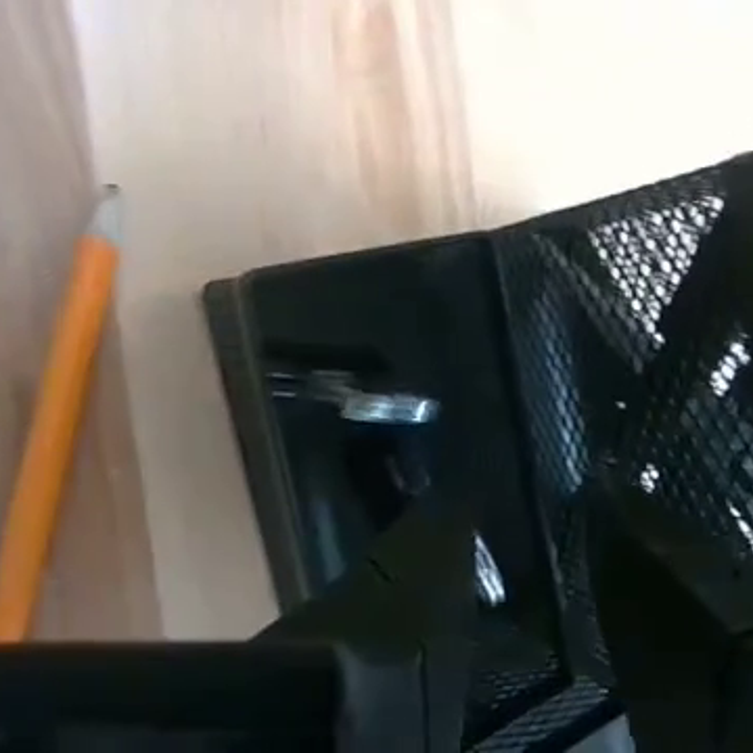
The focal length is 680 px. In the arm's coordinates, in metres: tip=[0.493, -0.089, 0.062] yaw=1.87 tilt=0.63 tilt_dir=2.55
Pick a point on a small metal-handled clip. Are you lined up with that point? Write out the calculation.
Small metal-handled clip: pixel (360, 404)
Going straight down, the gripper lands at: (397, 459)
Offset right in the picture ≈ -0.009 m
Offset up in the picture ≈ 0.013 m
Picture right, in the arm's axes = (cos(yaw), sin(yaw)) = (cos(1.87), sin(1.87)) = (-0.295, 0.956)
Picture up, in the arm's axes = (-sin(yaw), cos(yaw)) = (-0.956, -0.295)
Move = offset right × picture right + offset up × picture up = -0.009 × (-0.295, 0.956) + 0.013 × (-0.956, -0.295) = (-0.010, -0.012) m
New position = tip + move = (0.493, -0.089) + (-0.010, -0.012) = (0.483, -0.101) m
Length of the move = √((-0.010)² + (-0.012)²) = 0.016 m
Lined up (within 0.02 m)? 0.016 < 0.02, so yes
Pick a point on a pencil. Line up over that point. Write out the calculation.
Pencil: pixel (55, 408)
Going straight down, the gripper lands at: (397, 459)
Offset right in the picture ≈ -0.069 m
Offset up in the picture ≈ 0.013 m
Picture right, in the arm's axes = (cos(yaw), sin(yaw)) = (cos(1.87), sin(1.87)) = (-0.295, 0.956)
Picture up, in the arm's axes = (-sin(yaw), cos(yaw)) = (-0.956, -0.295)
Move = offset right × picture right + offset up × picture up = -0.069 × (-0.295, 0.956) + 0.013 × (-0.956, -0.295) = (0.008, -0.070) m
New position = tip + move = (0.493, -0.089) + (0.008, -0.070) = (0.501, -0.159) m
Length of the move = √(0.008² + (-0.070)²) = 0.070 m
Lined up already (within 0.02 m)? 0.070 ≥ 0.02, so no
